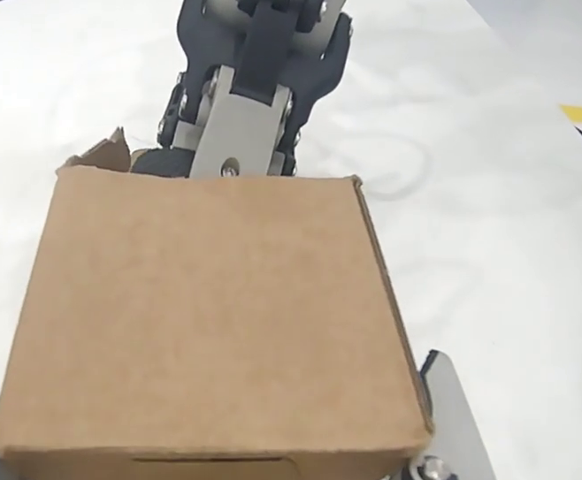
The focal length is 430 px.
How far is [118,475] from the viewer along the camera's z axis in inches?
2.92

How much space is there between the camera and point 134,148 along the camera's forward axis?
0.852 feet

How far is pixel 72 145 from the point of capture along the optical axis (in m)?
0.25

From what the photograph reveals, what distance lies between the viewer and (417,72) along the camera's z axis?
38.4cm

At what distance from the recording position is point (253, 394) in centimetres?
7.5

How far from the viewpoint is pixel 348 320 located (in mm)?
90

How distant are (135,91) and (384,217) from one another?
0.19 m

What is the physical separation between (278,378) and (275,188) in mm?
54

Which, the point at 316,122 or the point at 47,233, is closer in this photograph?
the point at 47,233

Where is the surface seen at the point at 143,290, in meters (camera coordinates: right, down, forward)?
(-0.032, 0.010, 0.088)

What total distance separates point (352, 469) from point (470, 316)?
0.14m

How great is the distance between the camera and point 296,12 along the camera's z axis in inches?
4.66

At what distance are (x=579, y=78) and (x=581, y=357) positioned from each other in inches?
80.46

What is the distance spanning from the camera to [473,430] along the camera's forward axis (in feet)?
0.31

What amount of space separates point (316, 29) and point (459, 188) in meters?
0.17

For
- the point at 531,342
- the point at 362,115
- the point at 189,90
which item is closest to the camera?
the point at 189,90

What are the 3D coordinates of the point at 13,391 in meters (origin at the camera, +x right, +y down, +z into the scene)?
(-0.051, 0.027, 0.068)

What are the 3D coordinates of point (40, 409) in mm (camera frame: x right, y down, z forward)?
(-45, 30, 66)

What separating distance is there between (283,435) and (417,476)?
29 mm

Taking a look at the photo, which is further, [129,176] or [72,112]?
[72,112]

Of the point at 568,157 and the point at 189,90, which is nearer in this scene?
the point at 189,90

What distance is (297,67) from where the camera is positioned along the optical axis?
0.437ft

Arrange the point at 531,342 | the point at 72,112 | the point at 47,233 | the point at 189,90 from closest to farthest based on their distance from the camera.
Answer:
the point at 47,233, the point at 189,90, the point at 531,342, the point at 72,112
